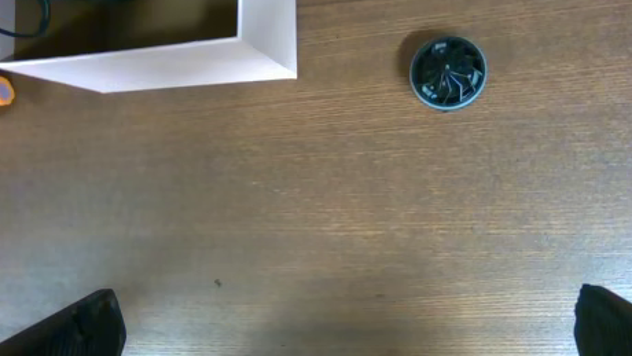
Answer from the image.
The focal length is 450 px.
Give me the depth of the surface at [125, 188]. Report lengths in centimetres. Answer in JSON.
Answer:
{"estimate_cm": 40.5}
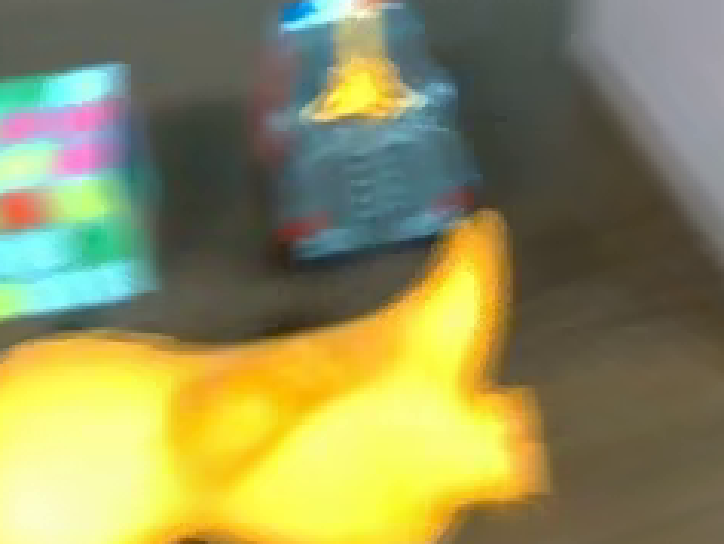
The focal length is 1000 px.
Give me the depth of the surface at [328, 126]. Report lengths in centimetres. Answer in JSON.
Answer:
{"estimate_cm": 27.3}
